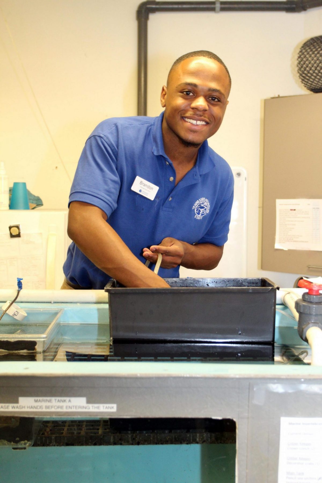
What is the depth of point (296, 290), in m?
1.065
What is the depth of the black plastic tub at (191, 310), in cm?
79.5
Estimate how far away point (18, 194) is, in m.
2.252
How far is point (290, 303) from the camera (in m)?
0.958
